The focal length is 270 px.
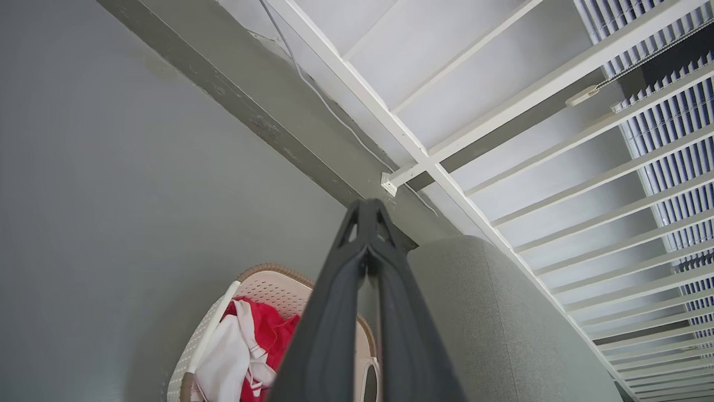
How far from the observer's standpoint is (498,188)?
108.1 centimetres

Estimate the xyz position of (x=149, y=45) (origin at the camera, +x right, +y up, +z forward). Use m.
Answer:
(-0.456, 0.326, 0.587)

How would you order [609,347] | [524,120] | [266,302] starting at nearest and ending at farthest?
[266,302] → [524,120] → [609,347]

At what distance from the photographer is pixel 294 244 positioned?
632 millimetres

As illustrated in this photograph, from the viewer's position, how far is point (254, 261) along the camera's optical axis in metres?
0.541

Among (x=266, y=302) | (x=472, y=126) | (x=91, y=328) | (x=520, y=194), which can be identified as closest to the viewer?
(x=91, y=328)

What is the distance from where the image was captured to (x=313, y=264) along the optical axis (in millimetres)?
644

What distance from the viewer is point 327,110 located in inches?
35.04

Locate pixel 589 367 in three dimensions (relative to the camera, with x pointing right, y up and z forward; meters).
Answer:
(0.524, -0.392, 0.575)

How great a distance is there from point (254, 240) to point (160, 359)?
24.5 cm

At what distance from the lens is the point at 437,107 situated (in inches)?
38.79

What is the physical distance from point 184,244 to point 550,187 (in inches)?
47.21

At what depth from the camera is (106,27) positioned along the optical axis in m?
0.533

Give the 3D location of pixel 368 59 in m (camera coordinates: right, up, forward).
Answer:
(0.045, 0.445, 0.910)

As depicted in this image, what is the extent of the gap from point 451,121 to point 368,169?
385mm

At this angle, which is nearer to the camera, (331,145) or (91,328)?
(91,328)

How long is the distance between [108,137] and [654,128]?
130.7 cm

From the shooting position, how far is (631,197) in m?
0.942

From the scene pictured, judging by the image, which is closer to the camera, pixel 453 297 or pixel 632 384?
pixel 453 297

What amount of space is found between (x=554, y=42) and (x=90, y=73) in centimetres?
116.7

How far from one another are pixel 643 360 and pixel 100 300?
2.263m

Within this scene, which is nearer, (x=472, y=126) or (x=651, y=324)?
(x=472, y=126)

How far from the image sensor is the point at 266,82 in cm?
71.9
